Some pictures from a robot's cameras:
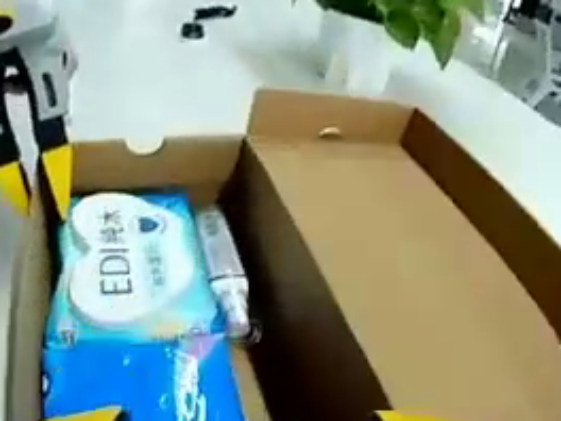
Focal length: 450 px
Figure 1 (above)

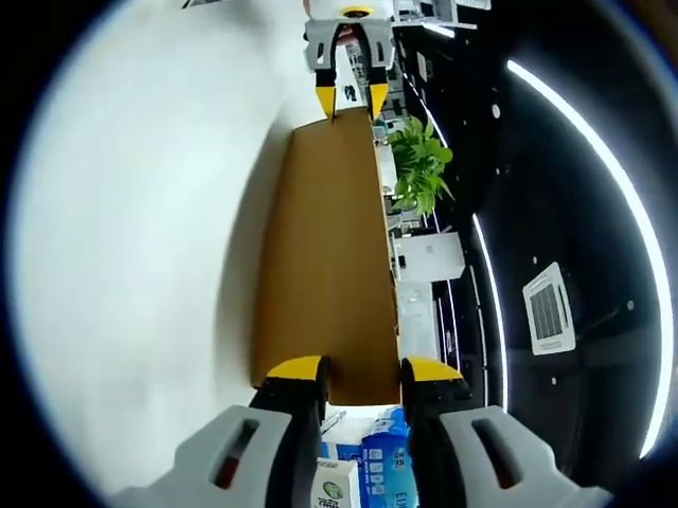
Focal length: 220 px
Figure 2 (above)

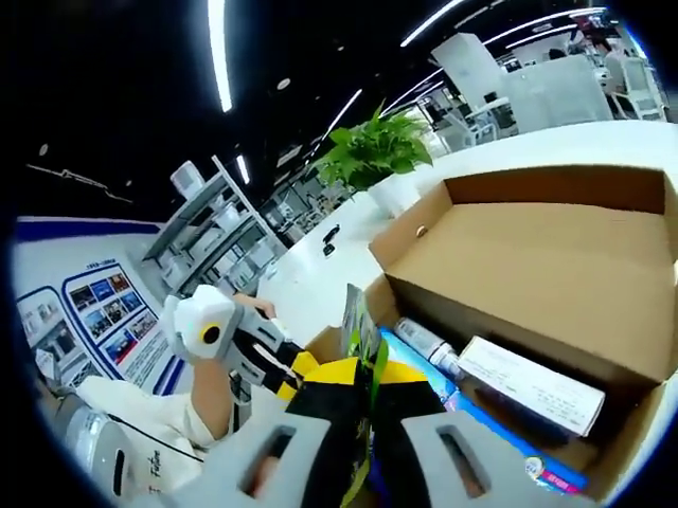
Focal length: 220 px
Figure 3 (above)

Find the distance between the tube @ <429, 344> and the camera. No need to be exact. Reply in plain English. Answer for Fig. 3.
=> Its depth is about 0.21m.
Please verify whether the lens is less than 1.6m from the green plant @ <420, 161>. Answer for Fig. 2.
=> yes
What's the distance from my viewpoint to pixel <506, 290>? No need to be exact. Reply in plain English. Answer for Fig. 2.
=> I'd say 3.05m.
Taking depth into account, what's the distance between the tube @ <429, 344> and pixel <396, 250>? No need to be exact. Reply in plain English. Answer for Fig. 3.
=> Approximately 0.12m.
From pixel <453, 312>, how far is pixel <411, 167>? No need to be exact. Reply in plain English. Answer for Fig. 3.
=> Approximately 0.50m.
